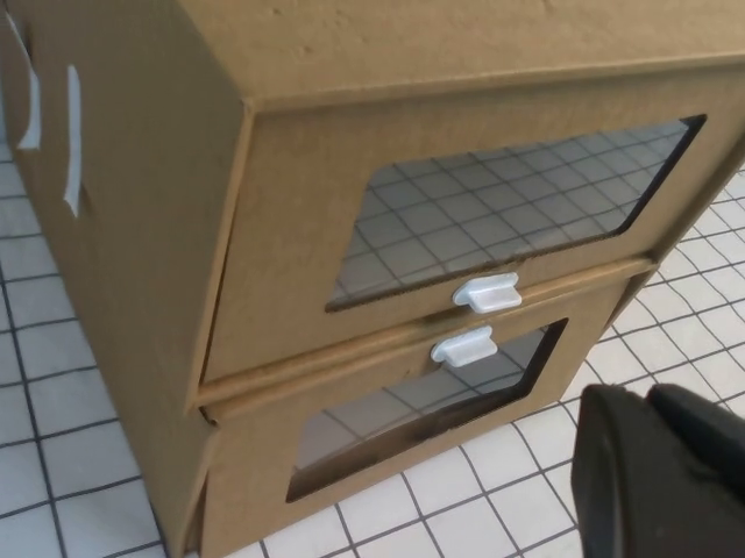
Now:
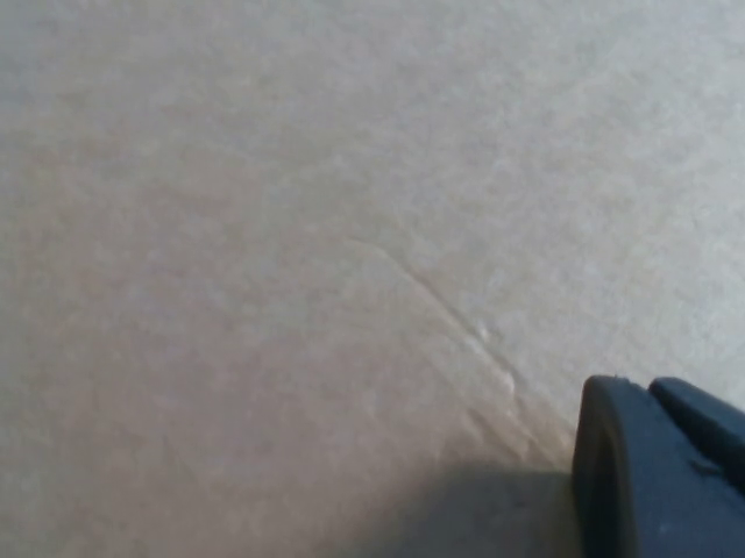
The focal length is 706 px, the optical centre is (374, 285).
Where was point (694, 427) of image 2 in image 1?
on the gripper
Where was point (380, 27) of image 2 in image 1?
out of view
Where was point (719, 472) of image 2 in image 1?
on the gripper
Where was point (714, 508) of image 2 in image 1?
on the gripper
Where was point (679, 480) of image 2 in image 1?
on the gripper
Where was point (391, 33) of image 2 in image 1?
out of view
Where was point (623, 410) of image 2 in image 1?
on the gripper
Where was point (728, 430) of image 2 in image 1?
on the gripper
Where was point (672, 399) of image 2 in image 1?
on the gripper
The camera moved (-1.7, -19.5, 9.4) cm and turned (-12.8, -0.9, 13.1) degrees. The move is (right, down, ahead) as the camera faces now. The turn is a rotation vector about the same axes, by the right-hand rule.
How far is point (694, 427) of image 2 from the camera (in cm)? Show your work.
Same point in image 1: it moves with the camera, so can't triangulate
Depth by eye ≈ 9.6 cm
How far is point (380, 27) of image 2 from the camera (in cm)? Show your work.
Same point in image 1: out of view, so can't triangulate
Depth by eye ≈ 20.1 cm
